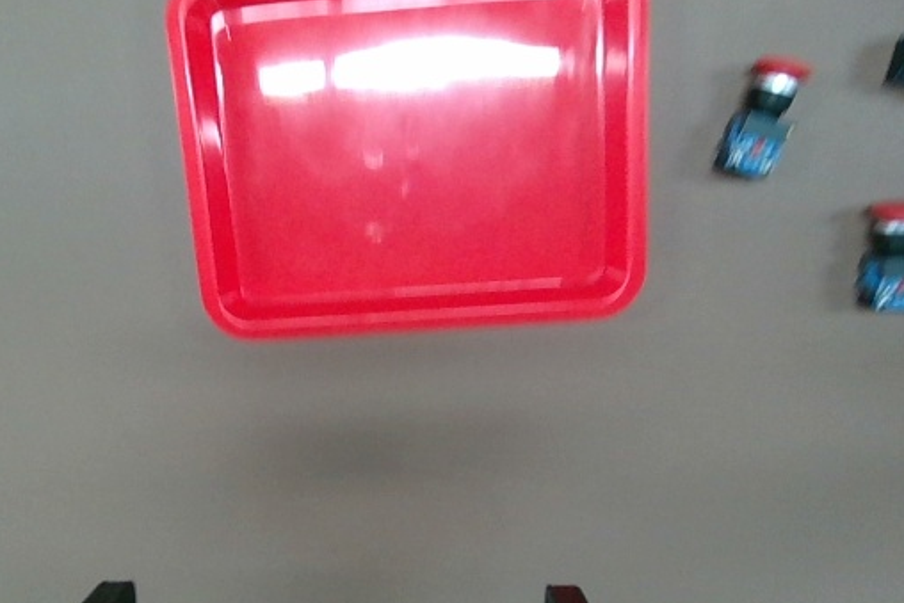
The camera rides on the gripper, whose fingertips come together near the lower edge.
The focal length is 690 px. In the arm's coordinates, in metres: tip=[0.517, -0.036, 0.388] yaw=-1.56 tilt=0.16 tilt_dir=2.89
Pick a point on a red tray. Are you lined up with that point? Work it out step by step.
Red tray: at (413, 121)
Spot straight below the gripper: (393, 297)
Offset right in the picture ≈ 0.017 m
Offset up in the picture ≈ 0.131 m
Picture right, in the arm's axes = (cos(yaw), sin(yaw)) = (cos(-1.56), sin(-1.56)) = (0.011, -1.000)
Picture up, in the arm's axes = (-sin(yaw), cos(yaw)) = (1.000, 0.011)
Move = offset right × picture right + offset up × picture up = 0.017 × (0.011, -1.000) + 0.131 × (1.000, 0.011) = (0.131, -0.016) m
Target = tip + move = (0.517, -0.036) + (0.131, -0.016) = (0.648, -0.052) m
Distance to move = √(0.131² + (-0.016)²) = 0.132 m
Lined up (within 0.02 m)? 0.132 ≥ 0.02, so no
